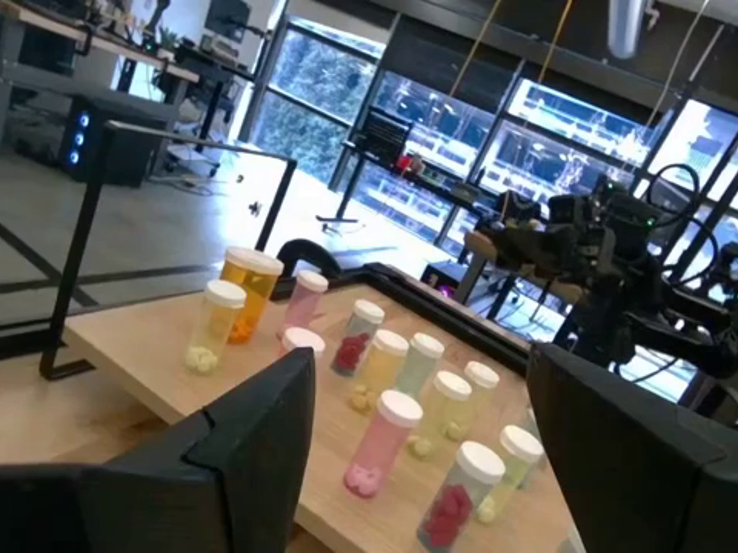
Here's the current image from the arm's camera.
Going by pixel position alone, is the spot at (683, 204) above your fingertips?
Yes

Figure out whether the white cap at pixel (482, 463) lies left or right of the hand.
right

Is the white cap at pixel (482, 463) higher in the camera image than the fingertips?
No

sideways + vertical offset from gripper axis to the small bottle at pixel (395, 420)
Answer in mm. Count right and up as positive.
1, -113

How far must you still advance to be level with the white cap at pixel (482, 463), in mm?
123

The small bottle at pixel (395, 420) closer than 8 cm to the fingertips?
No

